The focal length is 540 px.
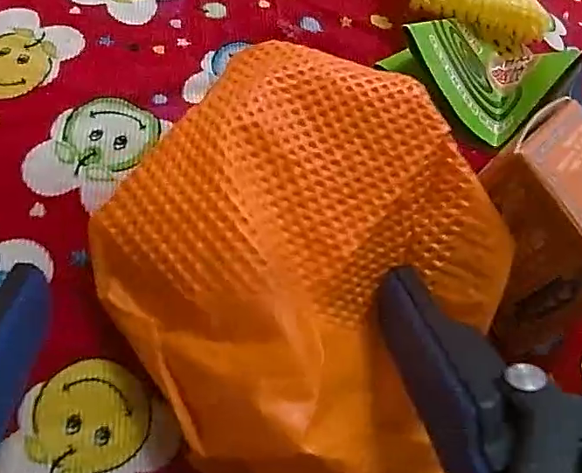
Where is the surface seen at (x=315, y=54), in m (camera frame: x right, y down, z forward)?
(0.007, -0.044, 0.127)

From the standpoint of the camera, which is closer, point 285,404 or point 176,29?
point 285,404

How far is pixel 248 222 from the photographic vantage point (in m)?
0.102

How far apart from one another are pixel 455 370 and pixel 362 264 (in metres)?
0.035

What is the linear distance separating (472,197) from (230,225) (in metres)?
0.056

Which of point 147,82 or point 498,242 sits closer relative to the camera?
point 498,242

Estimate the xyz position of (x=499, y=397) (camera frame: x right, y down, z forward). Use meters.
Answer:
(0.033, 0.026, 0.078)

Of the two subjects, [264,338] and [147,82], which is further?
[147,82]

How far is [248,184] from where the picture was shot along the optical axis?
0.349 ft

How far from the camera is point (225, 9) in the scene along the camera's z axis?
0.569 feet

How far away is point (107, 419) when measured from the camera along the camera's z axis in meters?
0.110

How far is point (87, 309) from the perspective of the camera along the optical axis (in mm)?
118

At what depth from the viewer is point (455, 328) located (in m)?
0.094

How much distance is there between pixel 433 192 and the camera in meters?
0.118

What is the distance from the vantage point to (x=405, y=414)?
0.104 m

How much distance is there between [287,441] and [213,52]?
121mm

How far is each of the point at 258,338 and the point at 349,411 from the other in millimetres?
23

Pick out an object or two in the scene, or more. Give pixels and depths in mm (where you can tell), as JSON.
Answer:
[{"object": "brown cardboard box", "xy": [576, 216], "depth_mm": 116}, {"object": "green printed carton", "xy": [479, 86], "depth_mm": 188}, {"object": "orange foam net", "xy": [297, 252]}]
